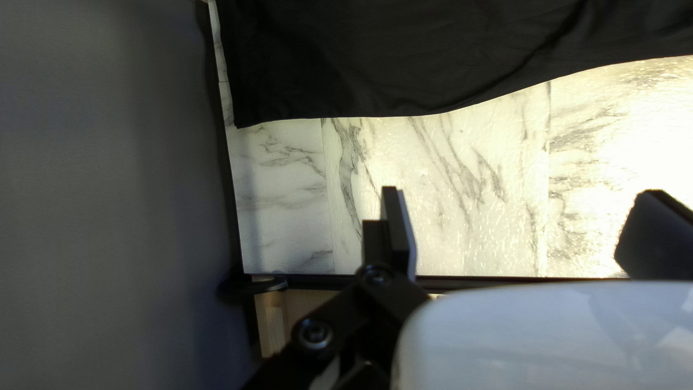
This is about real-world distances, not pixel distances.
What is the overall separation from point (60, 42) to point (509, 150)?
52.5cm

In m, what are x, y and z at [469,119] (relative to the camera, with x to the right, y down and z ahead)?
(0.163, -0.114, 0.523)

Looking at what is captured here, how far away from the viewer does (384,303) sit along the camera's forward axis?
0.09 metres

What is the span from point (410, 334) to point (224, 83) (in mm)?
591

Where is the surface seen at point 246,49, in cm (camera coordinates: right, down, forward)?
(-14.9, -22.7, 57.2)

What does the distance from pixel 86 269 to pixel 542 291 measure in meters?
0.46

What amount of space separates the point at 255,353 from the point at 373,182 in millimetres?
399

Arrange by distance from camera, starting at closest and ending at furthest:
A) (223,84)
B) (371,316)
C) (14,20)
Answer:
1. (371,316)
2. (14,20)
3. (223,84)

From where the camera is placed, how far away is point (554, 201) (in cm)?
52.0

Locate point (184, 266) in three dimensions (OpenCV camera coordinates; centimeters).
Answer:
(-23.3, 8.9, 55.5)

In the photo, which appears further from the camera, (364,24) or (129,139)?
(364,24)

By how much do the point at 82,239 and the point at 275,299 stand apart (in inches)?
12.68

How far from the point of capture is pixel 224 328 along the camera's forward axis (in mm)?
643

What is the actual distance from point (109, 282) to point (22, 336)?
0.10 metres

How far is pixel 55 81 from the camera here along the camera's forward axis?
380mm

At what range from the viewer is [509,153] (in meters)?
0.52

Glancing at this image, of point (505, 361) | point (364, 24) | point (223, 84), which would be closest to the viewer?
point (505, 361)

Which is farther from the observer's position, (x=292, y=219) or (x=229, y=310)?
(x=229, y=310)

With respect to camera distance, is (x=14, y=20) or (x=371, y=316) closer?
(x=371, y=316)

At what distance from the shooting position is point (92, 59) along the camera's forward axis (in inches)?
16.42

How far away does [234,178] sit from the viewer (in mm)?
620

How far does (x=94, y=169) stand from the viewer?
419mm

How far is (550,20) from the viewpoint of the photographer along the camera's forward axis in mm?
478
